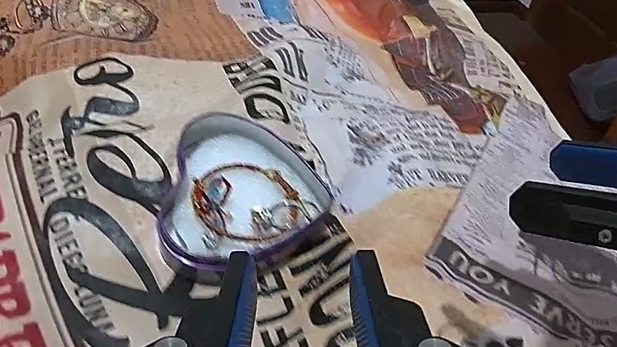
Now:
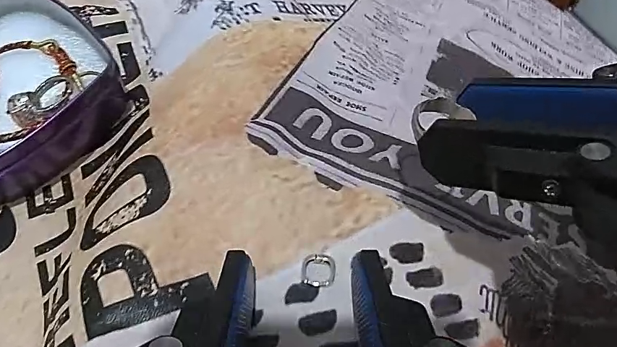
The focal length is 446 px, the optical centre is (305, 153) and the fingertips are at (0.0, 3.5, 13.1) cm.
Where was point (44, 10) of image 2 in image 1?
[259, 140]
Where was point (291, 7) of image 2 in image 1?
[438, 175]
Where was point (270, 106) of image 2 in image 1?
[434, 248]
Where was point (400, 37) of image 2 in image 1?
[500, 202]
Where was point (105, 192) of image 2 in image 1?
[326, 290]
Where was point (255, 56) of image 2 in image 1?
[424, 214]
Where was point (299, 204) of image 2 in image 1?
[457, 311]
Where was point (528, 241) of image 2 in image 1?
[577, 342]
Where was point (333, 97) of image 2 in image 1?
[467, 245]
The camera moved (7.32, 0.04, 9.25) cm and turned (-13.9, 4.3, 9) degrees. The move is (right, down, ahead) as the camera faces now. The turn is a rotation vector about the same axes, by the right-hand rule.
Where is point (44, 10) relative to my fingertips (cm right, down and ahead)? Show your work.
Match in image 1: (259, 140)
Lens distortion: too large to triangulate
Estimated depth ≈ 18.1 cm
Right of the camera ≈ -12.6 cm
Down from the camera ≈ -7.0 cm
Offset = (right, down, depth) − fingertips = (-12.6, -7.0, 18.1) − (0.0, 3.5, 13.1) = (-12.6, -10.5, 5.0) cm
If I closed now, would that point be between the fingertips? no
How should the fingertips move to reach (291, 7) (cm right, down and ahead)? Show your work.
Match in image 1: (438, 175)
Lens distortion: small
With the camera's turn undone = (438, 175) rotated by (13.9, -4.3, -9) degrees = (398, 48)
Disparity in x = 398 − 291 = 107 px
Pixels from centre = 398 − 305 = 93 px
Depth = (focal length × move right − pixels from centre × move ahead) / disparity = (446 × 7.32 − 93 × 9.25) / 107 = (3264.72 − 860.25) / 107 = 2404.47 / 107 = 22.5 cm
Right of the camera ≈ -0.7 cm
Down from the camera ≈ -7.6 cm
Offset = (right, down, depth) − fingertips = (-0.7, -7.6, 22.5) − (0.0, 3.5, 13.1) = (-0.7, -11.1, 9.4) cm
If I closed now, would that point be between the fingertips? no
